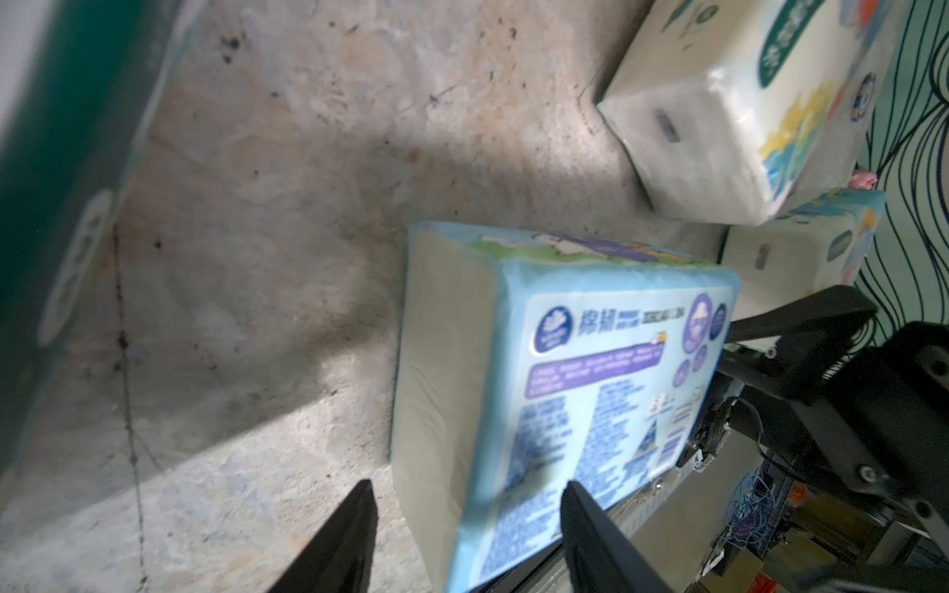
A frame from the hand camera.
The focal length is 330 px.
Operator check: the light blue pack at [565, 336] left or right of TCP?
Right
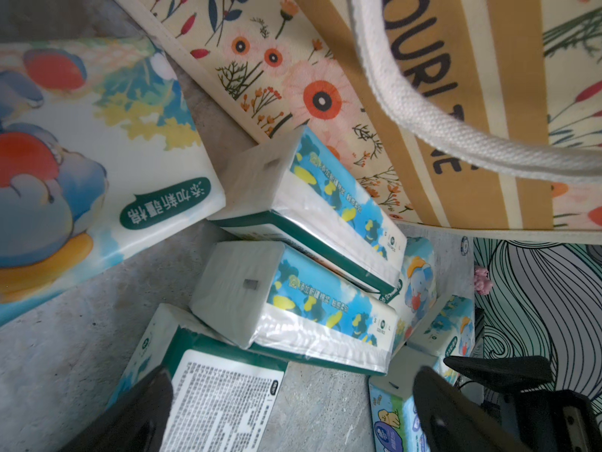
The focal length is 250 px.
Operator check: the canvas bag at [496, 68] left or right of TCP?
Right
